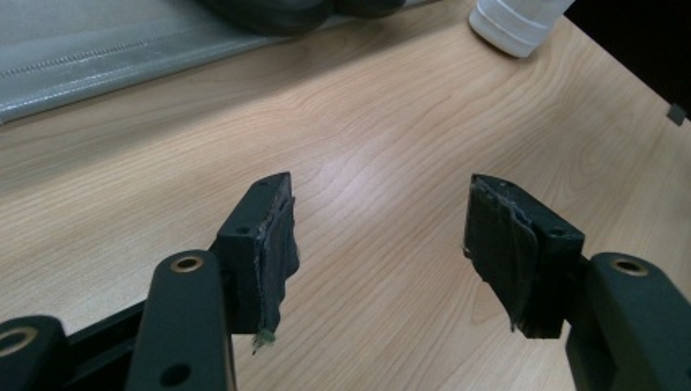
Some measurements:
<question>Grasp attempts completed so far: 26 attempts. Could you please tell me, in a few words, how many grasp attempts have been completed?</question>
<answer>26 attempts</answer>
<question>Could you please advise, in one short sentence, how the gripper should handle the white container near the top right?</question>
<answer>Grip it gently around its sides and keep it steady so it does not tip over.</answer>
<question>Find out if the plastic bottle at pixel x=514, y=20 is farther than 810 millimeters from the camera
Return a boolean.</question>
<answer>false</answer>
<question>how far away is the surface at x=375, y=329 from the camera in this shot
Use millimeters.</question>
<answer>Approximately 185 millimeters.</answer>
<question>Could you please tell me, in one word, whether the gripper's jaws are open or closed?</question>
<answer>Open</answer>
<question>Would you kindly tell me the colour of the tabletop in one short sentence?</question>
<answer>The tabletop is a light brown wood colour.</answer>
